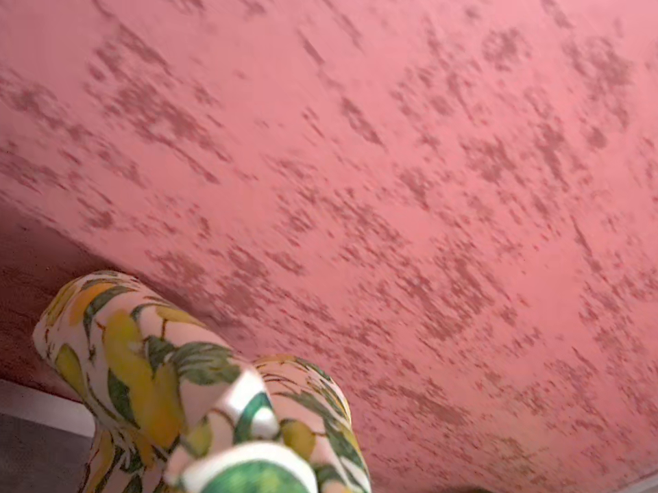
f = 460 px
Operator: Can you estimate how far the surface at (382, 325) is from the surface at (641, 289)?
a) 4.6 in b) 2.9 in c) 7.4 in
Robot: c) 7.4 in
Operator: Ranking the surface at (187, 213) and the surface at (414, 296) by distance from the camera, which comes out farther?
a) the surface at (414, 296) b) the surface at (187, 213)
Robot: a) the surface at (414, 296)
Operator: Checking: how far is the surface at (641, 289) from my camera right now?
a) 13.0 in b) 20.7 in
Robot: a) 13.0 in
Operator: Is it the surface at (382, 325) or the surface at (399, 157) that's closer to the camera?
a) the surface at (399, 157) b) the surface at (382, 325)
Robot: a) the surface at (399, 157)
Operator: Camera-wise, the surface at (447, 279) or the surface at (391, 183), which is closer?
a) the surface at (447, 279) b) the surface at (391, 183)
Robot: b) the surface at (391, 183)
